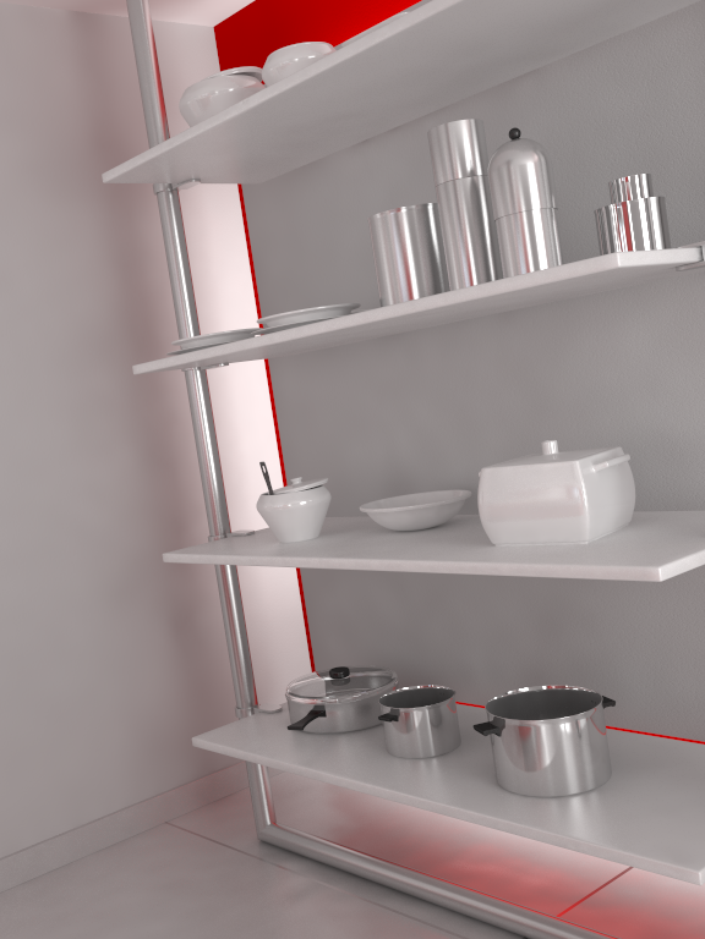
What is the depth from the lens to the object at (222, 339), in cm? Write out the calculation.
Edge pixels: (175, 347), (261, 328)
True size across the line of sight ≈ 23.0 cm
Size in the image = √((261 − 175)² + (347 − 328)²) = 88 px
Focal length ≈ 1090 px
Depth = focal length × true size ÷ size in the image = 1090 × 23.0 ÷ 88 = 284.9 cm
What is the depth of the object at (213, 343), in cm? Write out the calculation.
Edge pixels: (168, 355), (245, 339)
True size across the line of sight ≈ 20.7 cm
Size in the image = √((245 − 168)² + (355 − 339)²) = 79 px
Depth = focal length × true size ÷ size in the image = 1090 × 20.7 ÷ 79 = 285.6 cm
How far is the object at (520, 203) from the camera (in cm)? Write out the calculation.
Edge pixels: (511, 128), (534, 271)
True size across the line of sight ≈ 26.5 cm
Size in the image = √((534 − 511)² + (271 − 128)²) = 145 px
Depth = focal length × true size ÷ size in the image = 1090 × 26.5 ÷ 145 = 199.2 cm
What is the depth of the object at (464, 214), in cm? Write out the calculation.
Edge pixels: (454, 120), (476, 285)
True size across the line of sight ≈ 32.9 cm
Size in the image = √((476 − 454)² + (285 − 120)²) = 166 px
Depth = focal length × true size ÷ size in the image = 1090 × 32.9 ÷ 166 = 216.0 cm
